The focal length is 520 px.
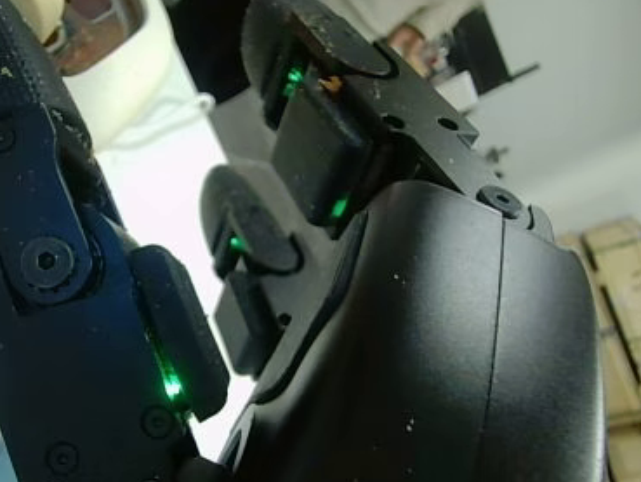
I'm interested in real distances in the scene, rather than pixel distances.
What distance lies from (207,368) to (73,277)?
0.023 m

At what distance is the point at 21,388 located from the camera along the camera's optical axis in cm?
6.3

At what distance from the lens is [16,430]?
6.2 cm

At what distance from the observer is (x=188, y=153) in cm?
47.2

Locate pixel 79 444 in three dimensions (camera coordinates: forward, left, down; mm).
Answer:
(63, 32, 27)

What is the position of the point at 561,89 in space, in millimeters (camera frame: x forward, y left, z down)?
(3712, -1487, -929)

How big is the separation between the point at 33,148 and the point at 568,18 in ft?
13.524

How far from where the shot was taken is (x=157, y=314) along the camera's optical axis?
0.233 feet

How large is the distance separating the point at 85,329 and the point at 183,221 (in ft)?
1.211

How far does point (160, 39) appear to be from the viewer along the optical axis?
0.181 m

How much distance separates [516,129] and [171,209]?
3.727 metres

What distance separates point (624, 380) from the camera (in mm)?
3037

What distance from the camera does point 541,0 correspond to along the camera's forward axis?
368.1 cm

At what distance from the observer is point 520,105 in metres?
3.785

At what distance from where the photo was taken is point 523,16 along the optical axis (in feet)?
12.184

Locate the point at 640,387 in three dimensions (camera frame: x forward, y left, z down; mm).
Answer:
(3011, -1678, 787)

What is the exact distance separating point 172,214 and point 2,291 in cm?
36.0
